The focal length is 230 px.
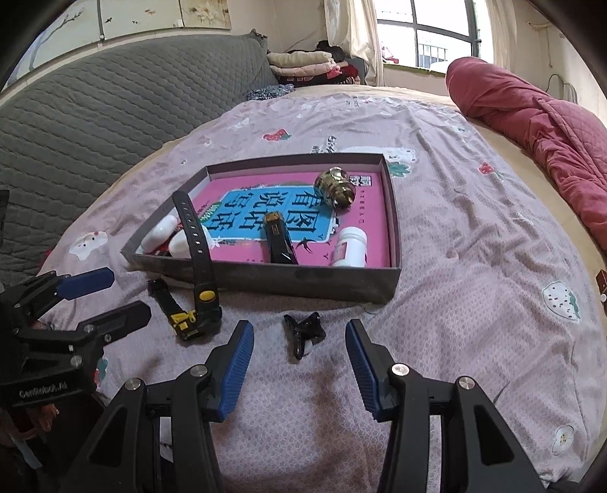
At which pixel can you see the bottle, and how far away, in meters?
(350, 247), 0.172 meters

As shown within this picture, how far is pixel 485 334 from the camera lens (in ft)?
0.434

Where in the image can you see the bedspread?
(474, 303)

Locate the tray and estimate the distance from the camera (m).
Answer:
[303, 280], 0.173 m

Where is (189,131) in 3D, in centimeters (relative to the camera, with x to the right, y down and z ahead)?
(-50.0, -59.8, 82.4)

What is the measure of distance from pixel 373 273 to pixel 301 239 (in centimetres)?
9.6

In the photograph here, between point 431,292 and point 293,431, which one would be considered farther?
point 431,292

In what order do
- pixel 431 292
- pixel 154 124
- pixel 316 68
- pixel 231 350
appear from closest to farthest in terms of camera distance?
pixel 231 350 → pixel 431 292 → pixel 154 124 → pixel 316 68

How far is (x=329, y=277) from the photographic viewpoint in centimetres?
16.4

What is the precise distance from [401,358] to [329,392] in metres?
0.054

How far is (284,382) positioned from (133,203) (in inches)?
16.79

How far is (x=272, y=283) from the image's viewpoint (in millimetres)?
184

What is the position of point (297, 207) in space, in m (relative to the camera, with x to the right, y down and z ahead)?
(-0.004, -0.069, 0.271)

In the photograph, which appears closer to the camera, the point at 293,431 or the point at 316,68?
the point at 293,431

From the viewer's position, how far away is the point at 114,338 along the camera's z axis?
0.099 metres

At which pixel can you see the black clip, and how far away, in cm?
[303, 334], 16.1 cm

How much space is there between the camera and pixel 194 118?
836 mm

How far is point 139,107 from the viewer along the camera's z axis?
55.9cm

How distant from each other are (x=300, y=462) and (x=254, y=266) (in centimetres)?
14.0

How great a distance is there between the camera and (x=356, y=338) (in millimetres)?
101

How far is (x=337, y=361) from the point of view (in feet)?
0.493
